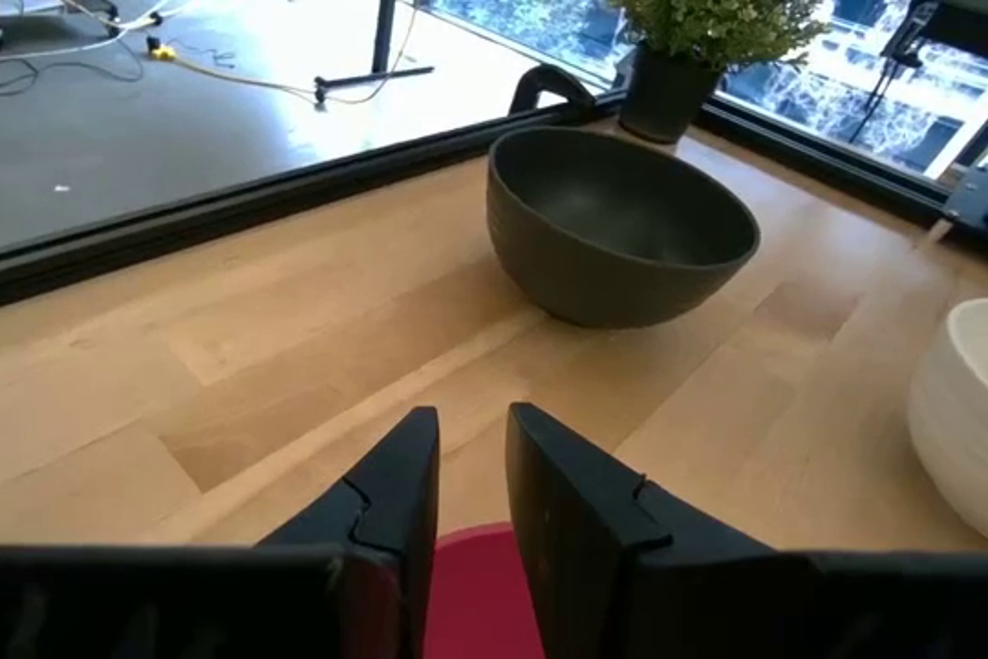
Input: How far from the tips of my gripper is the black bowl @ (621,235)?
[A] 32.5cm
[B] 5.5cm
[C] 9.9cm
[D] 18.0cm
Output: [A] 32.5cm
